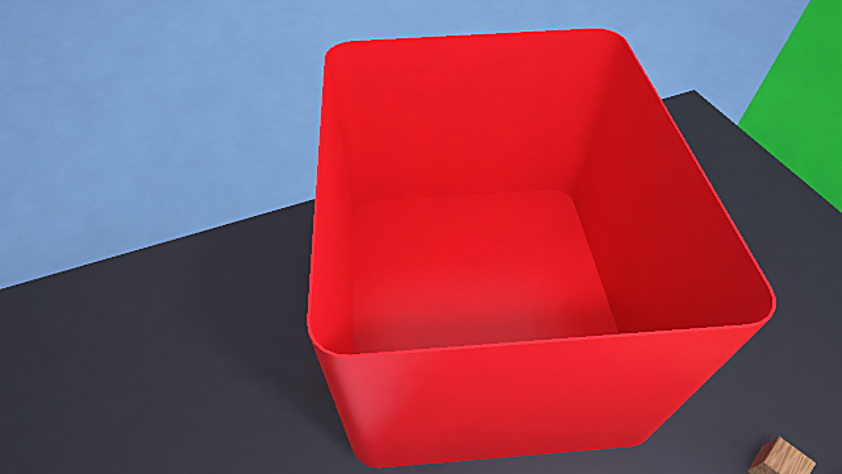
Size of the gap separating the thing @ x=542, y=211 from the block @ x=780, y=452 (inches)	3.9
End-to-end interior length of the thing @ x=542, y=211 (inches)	15.0
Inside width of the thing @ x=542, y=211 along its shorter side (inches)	13.0
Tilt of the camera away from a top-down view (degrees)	38
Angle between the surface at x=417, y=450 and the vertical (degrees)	0
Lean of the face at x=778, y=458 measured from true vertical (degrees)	90
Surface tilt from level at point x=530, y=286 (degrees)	0
